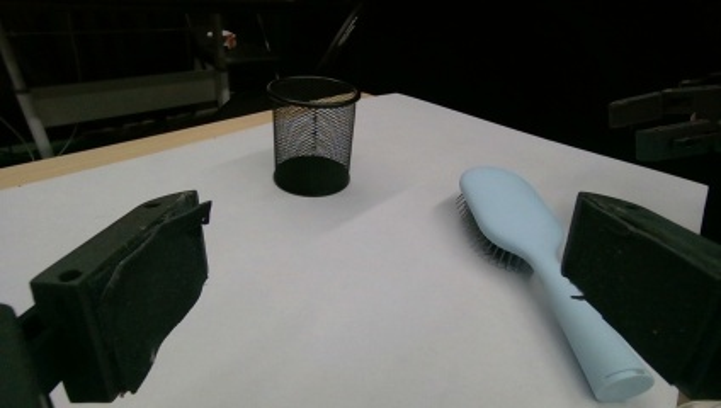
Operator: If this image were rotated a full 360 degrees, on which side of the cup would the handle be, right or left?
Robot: Right
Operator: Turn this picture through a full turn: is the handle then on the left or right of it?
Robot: Right
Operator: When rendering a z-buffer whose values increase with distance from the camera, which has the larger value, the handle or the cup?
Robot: The cup
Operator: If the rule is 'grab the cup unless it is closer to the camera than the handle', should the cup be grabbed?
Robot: Yes
